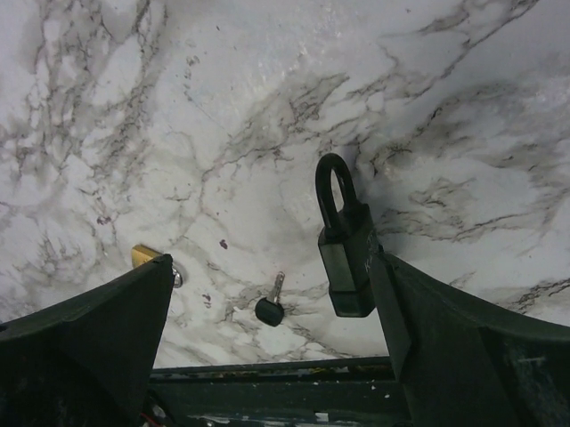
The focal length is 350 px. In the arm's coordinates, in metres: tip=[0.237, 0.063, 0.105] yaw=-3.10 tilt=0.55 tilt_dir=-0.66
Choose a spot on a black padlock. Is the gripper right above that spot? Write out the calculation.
Black padlock: at (347, 235)
Going straight down, the gripper lands at: (316, 209)
Offset right in the image ≈ 0.019 m
Offset up in the image ≈ -0.011 m
Image right, in the arm's axes = (cos(yaw), sin(yaw)) = (cos(-3.10), sin(-3.10)) = (-0.999, -0.042)
Image up, in the arm's axes = (-sin(yaw), cos(yaw)) = (0.042, -0.999)
Move = offset right × image right + offset up × image up = 0.019 × (-0.999, -0.042) + (-0.011) × (0.042, -0.999) = (-0.019, 0.010) m
Target = tip + move = (0.237, 0.063) + (-0.019, 0.010) = (0.218, 0.073) m
Distance to move = √((-0.019)² + 0.010²) = 0.021 m
Lined up (within 0.02 m)? 0.021 ≥ 0.02, so no
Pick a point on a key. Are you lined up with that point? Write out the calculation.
Key: at (270, 311)
Going straight down, the gripper lands at: (316, 209)
Offset right in the image ≈ -0.057 m
Offset up in the image ≈ -0.136 m
Image right, in the arm's axes = (cos(yaw), sin(yaw)) = (cos(-3.10), sin(-3.10)) = (-0.999, -0.042)
Image up, in the arm's axes = (-sin(yaw), cos(yaw)) = (0.042, -0.999)
Move = offset right × image right + offset up × image up = -0.057 × (-0.999, -0.042) + (-0.136) × (0.042, -0.999) = (0.051, 0.138) m
Target = tip + move = (0.237, 0.063) + (0.051, 0.138) = (0.288, 0.201) m
Distance to move = √(0.051² + 0.138²) = 0.147 m
Lined up (within 0.02 m)? 0.147 ≥ 0.02, so no
